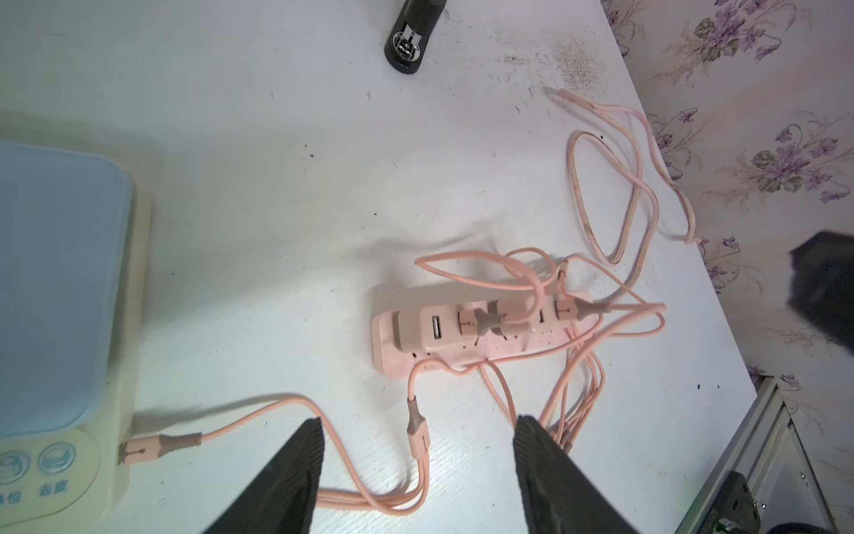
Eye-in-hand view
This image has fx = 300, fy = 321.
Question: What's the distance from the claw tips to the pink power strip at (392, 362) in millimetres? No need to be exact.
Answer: approx. 118 mm

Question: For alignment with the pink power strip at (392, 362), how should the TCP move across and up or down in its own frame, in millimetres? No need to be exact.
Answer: left by 20 mm and down by 65 mm

